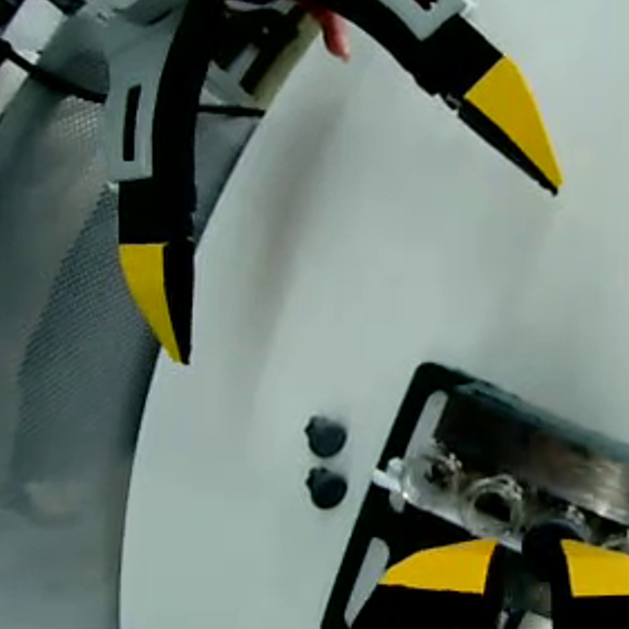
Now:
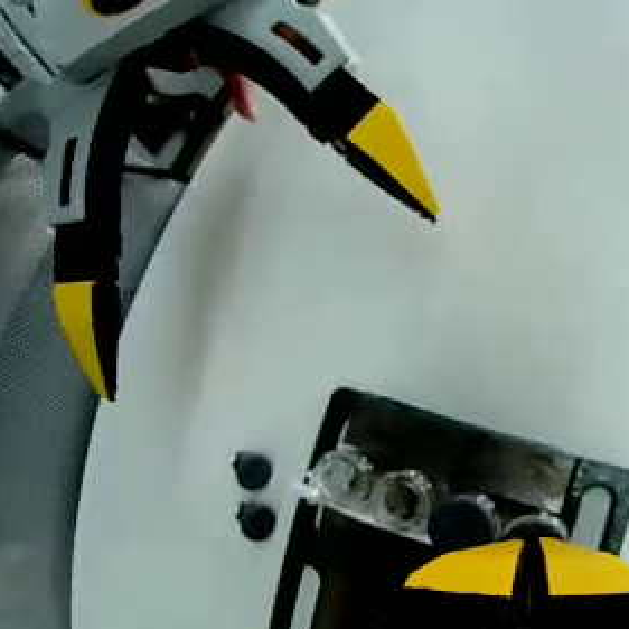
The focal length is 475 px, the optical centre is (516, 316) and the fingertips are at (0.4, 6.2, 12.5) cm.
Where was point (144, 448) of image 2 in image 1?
[211, 400]
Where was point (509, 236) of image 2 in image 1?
[619, 215]
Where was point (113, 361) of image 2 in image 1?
[187, 327]
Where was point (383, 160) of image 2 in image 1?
[504, 123]
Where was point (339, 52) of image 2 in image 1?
out of view
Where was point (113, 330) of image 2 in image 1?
[186, 294]
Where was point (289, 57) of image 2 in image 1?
out of view
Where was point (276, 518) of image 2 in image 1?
[346, 488]
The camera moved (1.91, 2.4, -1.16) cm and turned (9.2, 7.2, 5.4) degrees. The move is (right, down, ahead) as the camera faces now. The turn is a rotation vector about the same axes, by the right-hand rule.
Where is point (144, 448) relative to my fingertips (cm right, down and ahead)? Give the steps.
In image 1: (211, 400)
Lens distortion: too large to triangulate
Depth ≈ 20.0 cm
Right of the camera ≈ -21.0 cm
Down from the camera ≈ 7.5 cm
Offset = (right, down, depth) - fingertips = (-21.0, 7.5, 20.0) - (0.4, 6.2, 12.5) = (-21.4, 1.3, 7.5) cm
Between the fingers? no
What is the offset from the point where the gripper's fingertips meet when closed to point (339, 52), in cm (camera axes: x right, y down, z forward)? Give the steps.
In image 1: out of view, so can't triangulate
Depth ≈ 15.1 cm
Right of the camera ≈ -6.7 cm
Down from the camera ≈ -10.0 cm
Offset = (right, down, depth) - fingertips = (-6.7, -10.0, 15.1) - (0.4, 6.2, 12.5) = (-7.1, -16.2, 2.6) cm
Between the fingers? no
